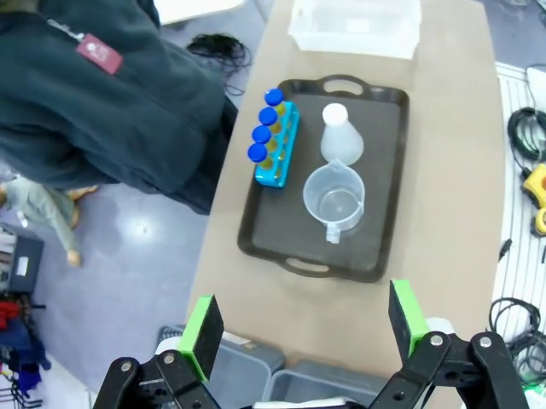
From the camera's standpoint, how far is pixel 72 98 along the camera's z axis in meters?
0.40

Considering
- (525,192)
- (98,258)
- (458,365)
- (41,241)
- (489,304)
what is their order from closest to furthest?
(458,365)
(489,304)
(525,192)
(98,258)
(41,241)

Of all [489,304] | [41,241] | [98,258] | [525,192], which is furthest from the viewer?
[41,241]

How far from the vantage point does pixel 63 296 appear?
6.396 feet

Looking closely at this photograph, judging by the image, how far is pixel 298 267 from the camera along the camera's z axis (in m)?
0.58

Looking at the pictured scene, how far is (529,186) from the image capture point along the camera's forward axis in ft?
1.80

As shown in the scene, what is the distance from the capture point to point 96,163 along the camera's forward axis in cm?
52.7

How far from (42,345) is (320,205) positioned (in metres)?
2.75

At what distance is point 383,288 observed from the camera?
1.739 ft

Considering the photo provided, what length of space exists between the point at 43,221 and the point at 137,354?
1.19 meters

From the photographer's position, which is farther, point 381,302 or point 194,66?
point 194,66

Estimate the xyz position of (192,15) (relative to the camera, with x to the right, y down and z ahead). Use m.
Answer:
(-0.273, -0.637, 0.856)

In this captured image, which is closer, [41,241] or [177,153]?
[177,153]

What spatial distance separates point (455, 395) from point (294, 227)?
1.531 ft

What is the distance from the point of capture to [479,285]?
475 millimetres

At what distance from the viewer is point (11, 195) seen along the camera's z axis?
156.9 cm

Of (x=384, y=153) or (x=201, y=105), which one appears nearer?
(x=384, y=153)

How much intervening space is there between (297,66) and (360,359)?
2.126ft

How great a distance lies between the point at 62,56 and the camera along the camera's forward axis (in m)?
0.36

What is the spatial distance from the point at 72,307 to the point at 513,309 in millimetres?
2527

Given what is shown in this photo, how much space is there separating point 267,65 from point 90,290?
1.96m

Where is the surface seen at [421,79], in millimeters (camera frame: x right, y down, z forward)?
(322, -286, 589)

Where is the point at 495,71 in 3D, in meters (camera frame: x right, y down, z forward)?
(0.511, -0.321, 0.538)
